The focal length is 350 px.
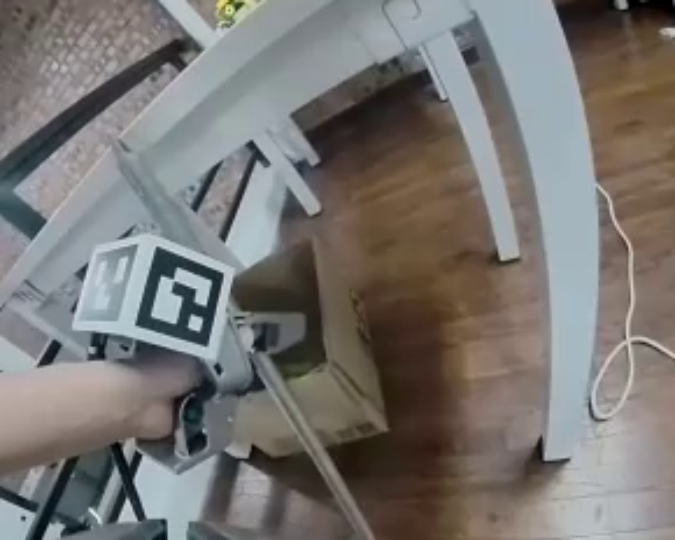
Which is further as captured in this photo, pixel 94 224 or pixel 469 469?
pixel 469 469

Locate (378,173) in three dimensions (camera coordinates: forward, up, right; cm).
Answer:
(157.4, 39.6, 17.6)

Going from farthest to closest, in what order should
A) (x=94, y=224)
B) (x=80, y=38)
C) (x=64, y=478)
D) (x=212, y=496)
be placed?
(x=80, y=38) > (x=212, y=496) > (x=64, y=478) > (x=94, y=224)

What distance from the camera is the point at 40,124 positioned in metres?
1.94

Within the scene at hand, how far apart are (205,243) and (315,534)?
0.80 m

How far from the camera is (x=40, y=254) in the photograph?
316 mm

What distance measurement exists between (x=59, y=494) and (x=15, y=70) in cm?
270.0

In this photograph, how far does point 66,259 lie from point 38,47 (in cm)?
238.5

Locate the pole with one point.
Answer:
(322, 469)

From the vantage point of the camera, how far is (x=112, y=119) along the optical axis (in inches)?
78.81

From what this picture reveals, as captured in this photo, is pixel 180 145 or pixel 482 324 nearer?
pixel 180 145

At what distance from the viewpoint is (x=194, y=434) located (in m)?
0.22

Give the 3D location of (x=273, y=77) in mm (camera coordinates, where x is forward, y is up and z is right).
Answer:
(230, 127, -33)

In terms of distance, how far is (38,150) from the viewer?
29.02 inches

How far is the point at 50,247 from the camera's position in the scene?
30.9 cm

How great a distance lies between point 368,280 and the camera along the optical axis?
3.774 feet

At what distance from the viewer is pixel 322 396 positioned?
61.0 cm

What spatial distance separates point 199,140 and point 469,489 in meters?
0.70
